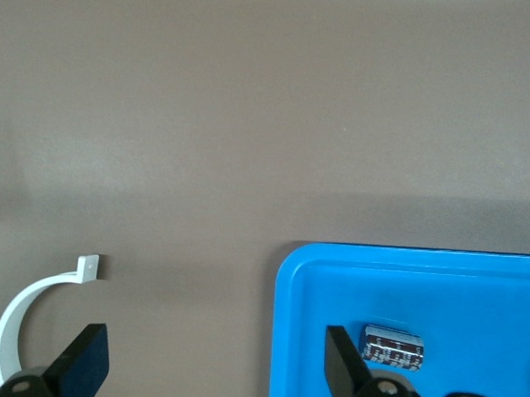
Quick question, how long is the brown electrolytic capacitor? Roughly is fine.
About 5 cm.
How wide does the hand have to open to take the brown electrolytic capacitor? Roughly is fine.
Maybe 3 cm.
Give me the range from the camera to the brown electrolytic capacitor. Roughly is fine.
Looks like 30 cm.
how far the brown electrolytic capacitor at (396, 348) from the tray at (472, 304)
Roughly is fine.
Around 8 cm, point to point.
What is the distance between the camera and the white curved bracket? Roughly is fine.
It's 36 cm away.
